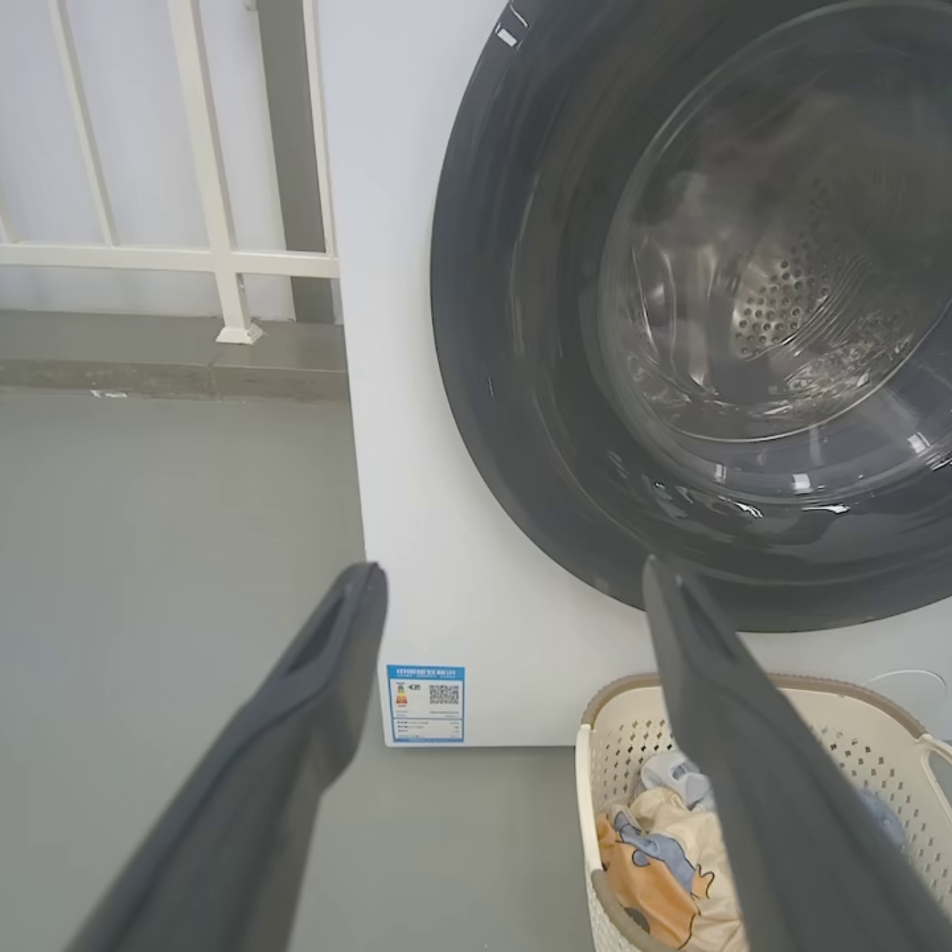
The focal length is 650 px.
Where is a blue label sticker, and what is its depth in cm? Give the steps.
Position in the image: (425, 685)
Edge pixels: (388, 705), (463, 703)
Size in pixels = sqrt((463 - 388)^2 + (705 - 703)^2) = 75 px
True size: about 6.2 cm
Depth = focal length * true size / size in pixels = 650 * 6.2 / 75 = 53.7 cm
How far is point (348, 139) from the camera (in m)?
0.329
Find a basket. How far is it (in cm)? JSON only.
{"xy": [883, 749], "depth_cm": 53.5}
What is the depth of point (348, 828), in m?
0.546
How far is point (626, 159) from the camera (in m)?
0.347
